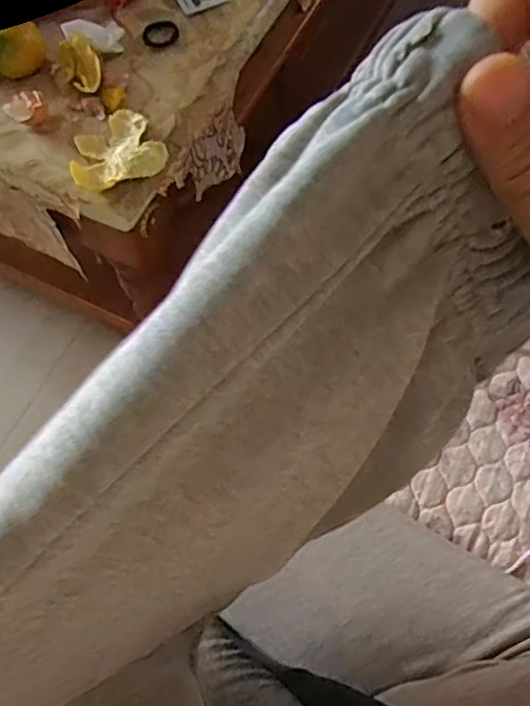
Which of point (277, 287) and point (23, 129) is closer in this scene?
point (277, 287)

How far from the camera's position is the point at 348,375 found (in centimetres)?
15.4

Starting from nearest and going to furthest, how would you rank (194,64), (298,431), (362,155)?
1. (362,155)
2. (298,431)
3. (194,64)

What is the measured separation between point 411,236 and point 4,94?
61.9 centimetres

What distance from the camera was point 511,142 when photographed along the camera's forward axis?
137 mm

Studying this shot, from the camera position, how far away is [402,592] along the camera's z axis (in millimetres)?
373

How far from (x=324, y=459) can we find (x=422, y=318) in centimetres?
5.0

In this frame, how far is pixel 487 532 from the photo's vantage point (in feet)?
1.494

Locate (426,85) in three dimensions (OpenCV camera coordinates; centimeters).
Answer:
(3.7, -6.1, 13.4)

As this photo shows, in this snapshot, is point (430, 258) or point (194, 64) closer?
point (430, 258)

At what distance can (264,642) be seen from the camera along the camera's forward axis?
0.401 meters

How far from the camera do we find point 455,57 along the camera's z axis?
5.28 inches

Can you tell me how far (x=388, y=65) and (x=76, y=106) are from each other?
0.549 meters

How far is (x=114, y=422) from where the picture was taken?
0.127 meters

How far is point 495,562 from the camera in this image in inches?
17.66

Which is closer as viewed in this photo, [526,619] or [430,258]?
[430,258]

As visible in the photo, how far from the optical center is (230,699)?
376 millimetres

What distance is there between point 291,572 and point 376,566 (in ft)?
0.191

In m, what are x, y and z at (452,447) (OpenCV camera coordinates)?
(0.159, 0.080, 0.479)

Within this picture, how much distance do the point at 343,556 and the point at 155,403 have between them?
304mm

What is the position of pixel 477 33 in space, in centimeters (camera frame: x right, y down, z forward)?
(4.9, -7.3, 13.4)

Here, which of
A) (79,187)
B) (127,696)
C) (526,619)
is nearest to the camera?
(127,696)

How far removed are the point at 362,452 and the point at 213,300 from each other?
0.237 feet
